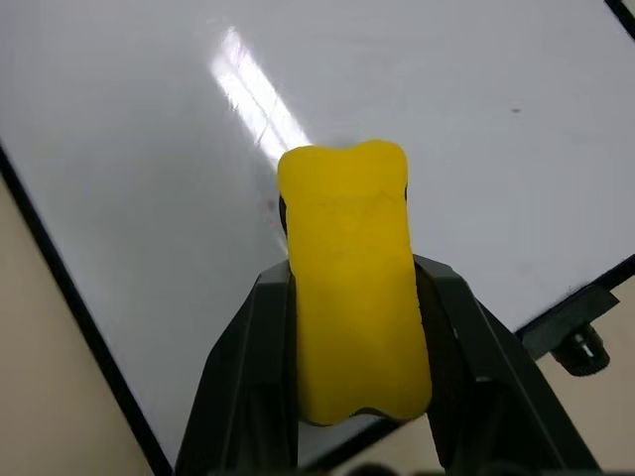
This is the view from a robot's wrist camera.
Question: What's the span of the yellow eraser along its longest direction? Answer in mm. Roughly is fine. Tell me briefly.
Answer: Along its longest axis, the yellow eraser measures 58 mm.

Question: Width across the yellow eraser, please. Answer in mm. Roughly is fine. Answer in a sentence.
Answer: From the image, the width of the yellow eraser is estimated at 25 mm.

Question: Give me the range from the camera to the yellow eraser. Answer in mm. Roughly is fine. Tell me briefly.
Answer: The camera depth at the yellow eraser is 85 mm.

